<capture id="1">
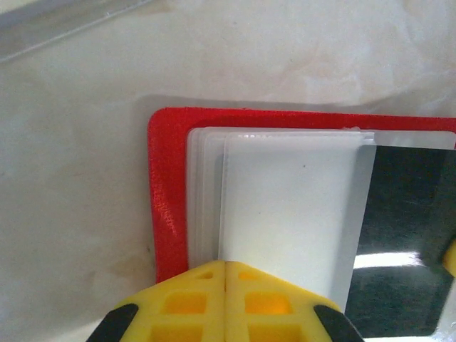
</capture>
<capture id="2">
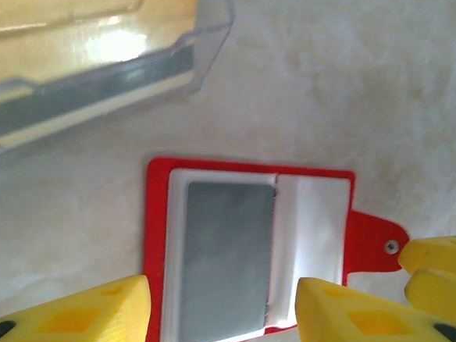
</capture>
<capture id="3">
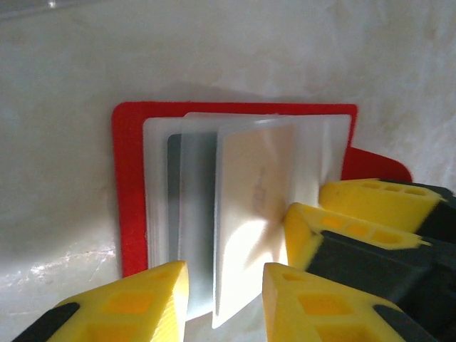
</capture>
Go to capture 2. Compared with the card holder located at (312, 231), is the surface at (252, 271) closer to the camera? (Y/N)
Y
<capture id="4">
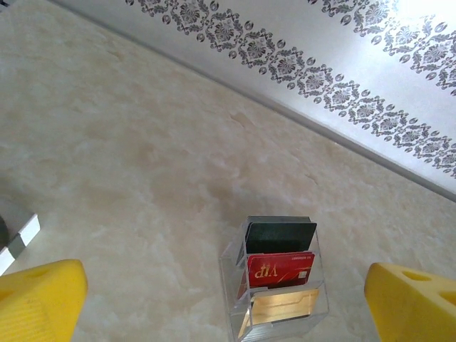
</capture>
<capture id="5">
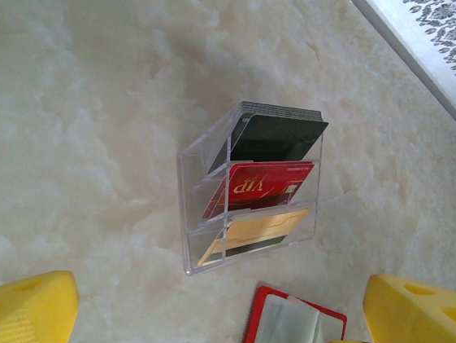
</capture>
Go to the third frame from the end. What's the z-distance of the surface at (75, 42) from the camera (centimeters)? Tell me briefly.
I'd say 8.8 centimetres.
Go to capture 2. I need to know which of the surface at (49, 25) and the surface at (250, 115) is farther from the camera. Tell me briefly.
The surface at (250, 115) is further away.
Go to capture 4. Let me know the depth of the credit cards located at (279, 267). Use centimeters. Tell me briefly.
Close to 30.4 centimetres.
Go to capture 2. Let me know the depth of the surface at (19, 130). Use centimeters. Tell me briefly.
Maybe 11.0 centimetres.
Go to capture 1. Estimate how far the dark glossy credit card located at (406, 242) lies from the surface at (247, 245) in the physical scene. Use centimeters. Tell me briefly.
Roughly 6.9 centimetres.
